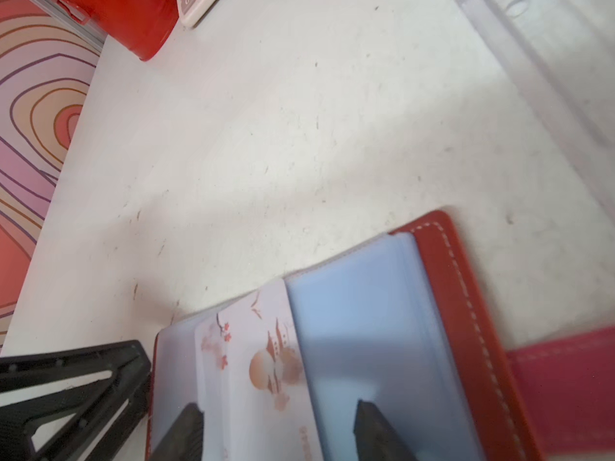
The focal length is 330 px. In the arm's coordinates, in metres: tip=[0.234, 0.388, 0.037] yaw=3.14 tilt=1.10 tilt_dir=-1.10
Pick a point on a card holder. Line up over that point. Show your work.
Card holder: pixel (459, 297)
Going straight down, the gripper lands at: (310, 417)
Gap right in the image ≈ 0.052 m
Gap up in the image ≈ 0.029 m
Image right, in the arm's axes = (cos(yaw), sin(yaw)) = (cos(3.14), sin(3.14)) = (-1.000, 0.002)
Image up, in the arm's axes = (-sin(yaw), cos(yaw)) = (-0.002, -1.000)
Move = gap right * image right + gap up * image up = 0.052 * (-1.000, 0.002) + 0.029 * (-0.002, -1.000) = (-0.052, -0.029) m
Target = tip + move = (0.234, 0.388) + (-0.052, -0.029) = (0.182, 0.359) m
Distance to move = sqrt((-0.052)^2 + (-0.029)^2) = 0.060 m
Lined up before moving (within 0.02 m)? 0.060 >= 0.02, so no
